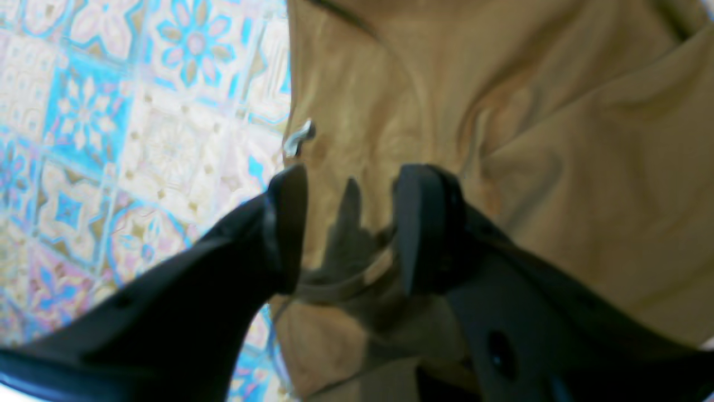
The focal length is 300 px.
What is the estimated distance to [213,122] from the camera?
23.7cm

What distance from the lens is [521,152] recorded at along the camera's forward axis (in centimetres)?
19.4

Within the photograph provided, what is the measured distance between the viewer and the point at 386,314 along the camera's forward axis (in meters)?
0.198

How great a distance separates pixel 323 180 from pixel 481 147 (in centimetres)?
11.1

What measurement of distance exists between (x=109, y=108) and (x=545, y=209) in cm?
34.5

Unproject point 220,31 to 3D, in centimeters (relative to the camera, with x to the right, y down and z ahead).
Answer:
(-10.8, -13.1, 22.9)

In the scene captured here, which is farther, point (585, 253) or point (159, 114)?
point (159, 114)

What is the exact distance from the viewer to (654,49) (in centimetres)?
17.3

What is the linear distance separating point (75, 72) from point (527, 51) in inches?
14.22

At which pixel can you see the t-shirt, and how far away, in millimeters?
(502, 139), 196 millimeters

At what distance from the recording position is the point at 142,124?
251mm

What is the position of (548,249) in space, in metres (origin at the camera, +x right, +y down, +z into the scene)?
(0.110, 0.027, 0.179)

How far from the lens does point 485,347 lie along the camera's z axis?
78 millimetres

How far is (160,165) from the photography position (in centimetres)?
25.0

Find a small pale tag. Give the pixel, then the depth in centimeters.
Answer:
[298,137], 22.4 centimeters

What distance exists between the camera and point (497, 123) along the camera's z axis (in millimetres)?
196

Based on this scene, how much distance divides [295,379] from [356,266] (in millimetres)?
116

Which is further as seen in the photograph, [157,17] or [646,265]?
[157,17]

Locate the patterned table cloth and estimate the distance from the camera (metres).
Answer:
(83, 112), 0.262 metres
